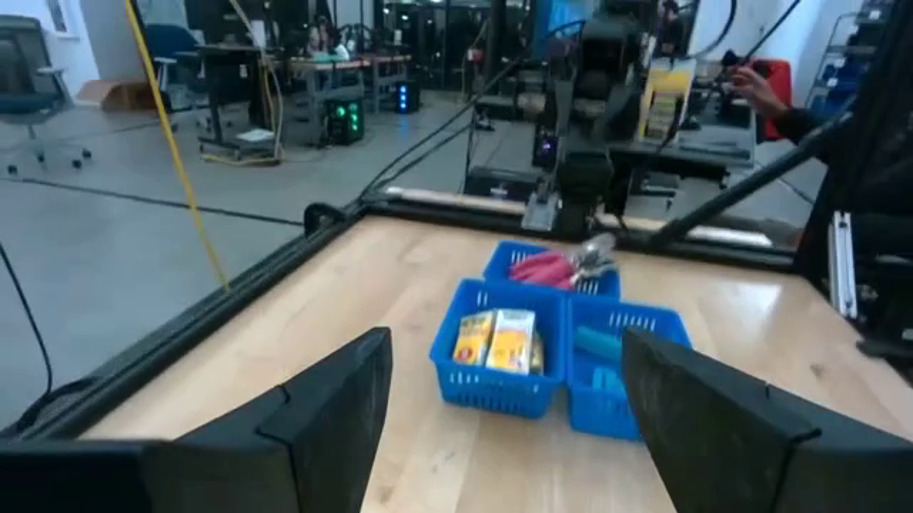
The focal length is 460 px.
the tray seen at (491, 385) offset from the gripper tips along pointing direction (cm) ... 23
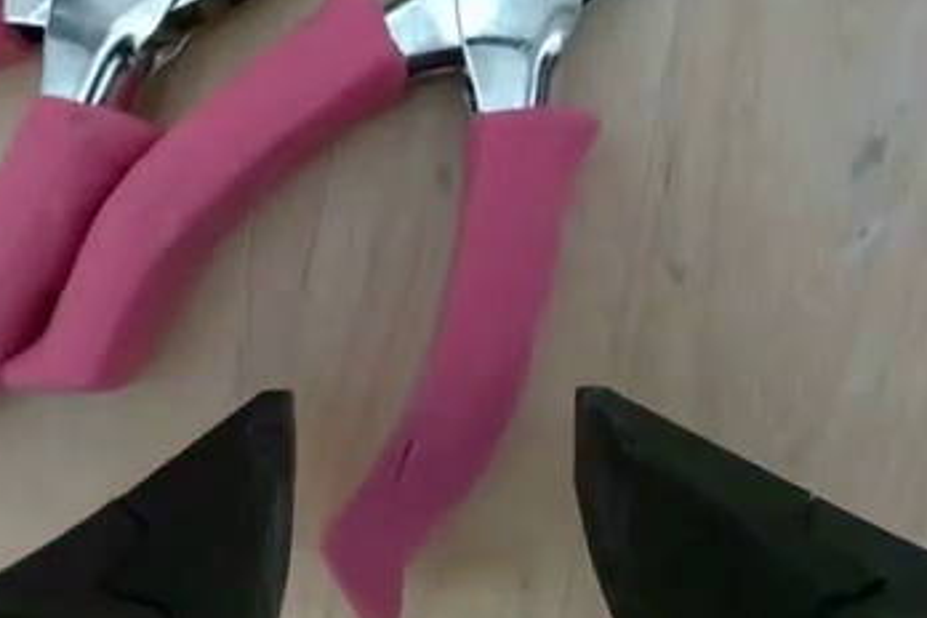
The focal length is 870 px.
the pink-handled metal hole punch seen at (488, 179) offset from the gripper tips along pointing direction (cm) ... 1
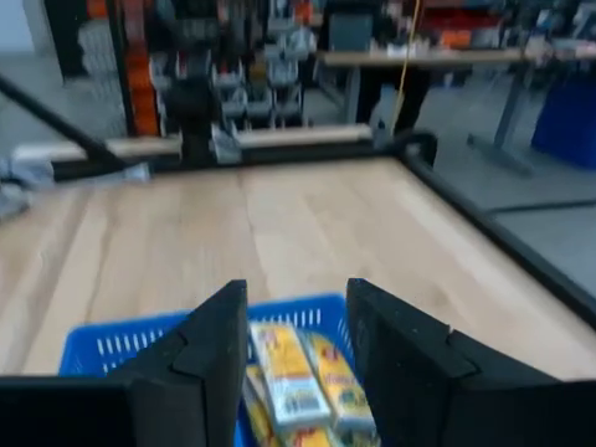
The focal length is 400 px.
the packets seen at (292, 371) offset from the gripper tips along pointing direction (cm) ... 14
